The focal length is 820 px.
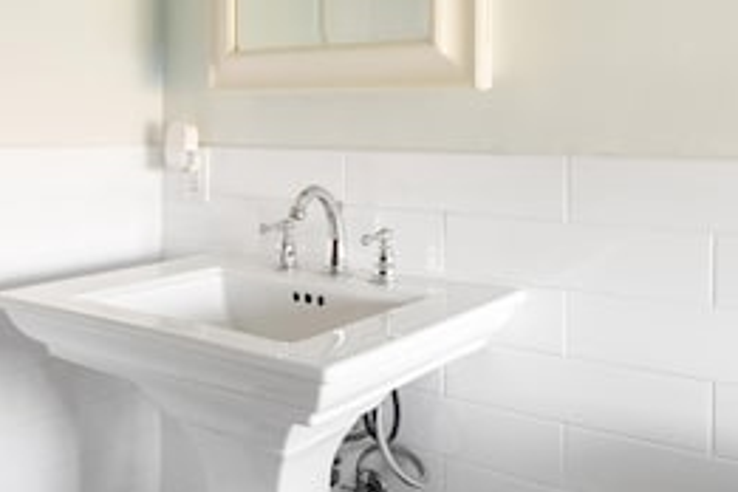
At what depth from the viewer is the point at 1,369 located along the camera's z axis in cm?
146

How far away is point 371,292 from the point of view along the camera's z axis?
1.33 metres

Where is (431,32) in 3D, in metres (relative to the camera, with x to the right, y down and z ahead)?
(0.10, -0.35, 1.33)

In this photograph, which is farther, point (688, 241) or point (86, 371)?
point (86, 371)

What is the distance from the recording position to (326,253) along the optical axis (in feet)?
4.96

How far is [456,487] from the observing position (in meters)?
1.41

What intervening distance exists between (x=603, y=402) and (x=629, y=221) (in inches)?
10.7

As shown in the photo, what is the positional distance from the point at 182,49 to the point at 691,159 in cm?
103

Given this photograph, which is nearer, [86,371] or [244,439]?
[244,439]

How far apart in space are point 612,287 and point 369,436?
1.60 feet

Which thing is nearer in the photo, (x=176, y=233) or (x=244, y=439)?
(x=244, y=439)

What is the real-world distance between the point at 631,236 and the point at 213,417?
25.5 inches

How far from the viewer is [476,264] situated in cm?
137

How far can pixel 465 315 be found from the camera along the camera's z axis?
1.17 m

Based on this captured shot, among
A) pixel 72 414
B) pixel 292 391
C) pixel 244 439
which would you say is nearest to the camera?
pixel 292 391

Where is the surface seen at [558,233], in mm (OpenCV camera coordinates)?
(285, -23, 1285)

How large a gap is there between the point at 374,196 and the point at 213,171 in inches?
15.0

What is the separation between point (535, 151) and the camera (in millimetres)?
1302

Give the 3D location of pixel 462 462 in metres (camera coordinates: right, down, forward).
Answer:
(0.15, 0.35, 1.40)

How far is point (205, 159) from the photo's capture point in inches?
65.2

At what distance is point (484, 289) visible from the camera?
1.32m

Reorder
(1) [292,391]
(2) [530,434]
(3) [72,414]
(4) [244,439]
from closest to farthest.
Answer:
(1) [292,391], (4) [244,439], (2) [530,434], (3) [72,414]

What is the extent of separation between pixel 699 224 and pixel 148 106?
1095mm
